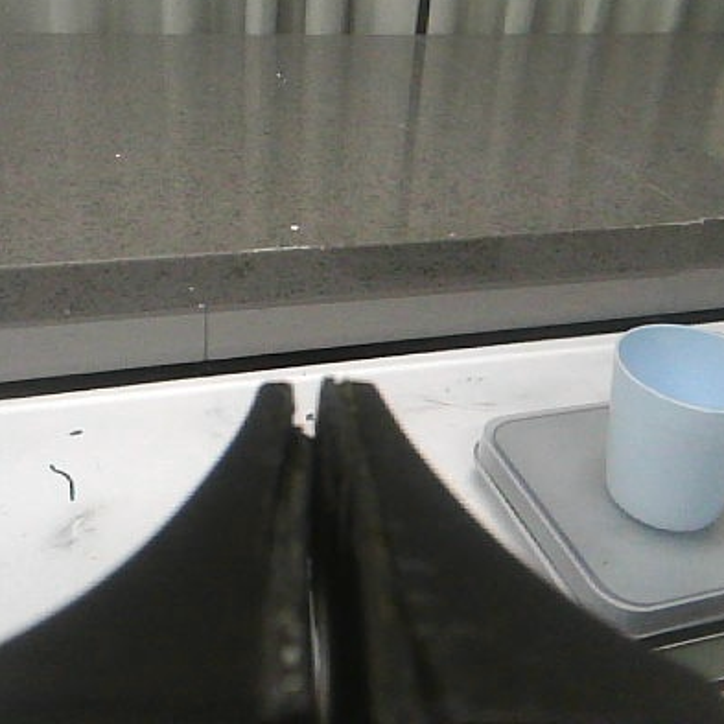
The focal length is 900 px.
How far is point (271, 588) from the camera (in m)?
0.070
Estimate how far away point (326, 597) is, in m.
0.094
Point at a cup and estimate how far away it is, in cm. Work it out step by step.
Location: (678, 457)
Opposite edges: (674, 528), (702, 330)
Apparent size = sqrt((702 - 674)**2 + (528 - 330)**2) = 200 px
Actual size ~ 10.1 cm
Depth = focal length * actual size / apparent size = 900 * 10.1 / 200 = 45.5 cm
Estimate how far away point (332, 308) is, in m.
0.636
